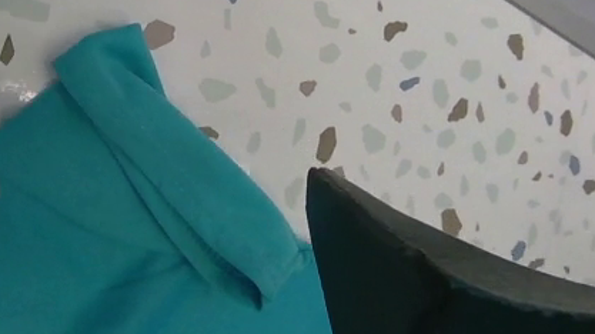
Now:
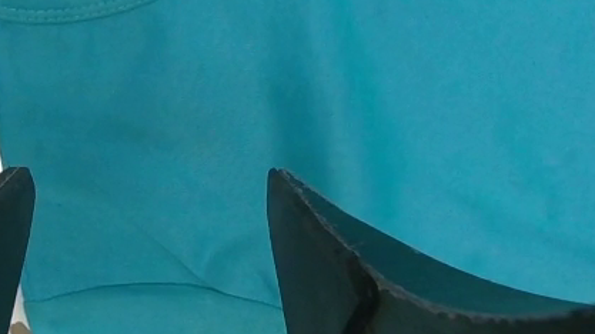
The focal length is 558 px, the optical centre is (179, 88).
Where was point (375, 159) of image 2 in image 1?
out of view
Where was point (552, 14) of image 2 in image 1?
out of view
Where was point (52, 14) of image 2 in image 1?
out of view
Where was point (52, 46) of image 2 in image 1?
out of view
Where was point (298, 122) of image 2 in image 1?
out of view
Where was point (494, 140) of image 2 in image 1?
out of view
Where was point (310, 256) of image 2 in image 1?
on the gripper
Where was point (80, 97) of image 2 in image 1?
out of view
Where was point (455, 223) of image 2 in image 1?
out of view
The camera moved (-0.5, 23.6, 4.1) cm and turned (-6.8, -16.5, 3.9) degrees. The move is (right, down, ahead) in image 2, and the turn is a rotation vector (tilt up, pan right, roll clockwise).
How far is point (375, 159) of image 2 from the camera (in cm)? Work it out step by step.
Match in image 1: out of view, so can't triangulate
Estimated depth ~ 24.5 cm
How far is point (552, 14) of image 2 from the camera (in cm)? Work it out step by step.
Match in image 1: out of view, so can't triangulate
Estimated depth ~ 25.3 cm
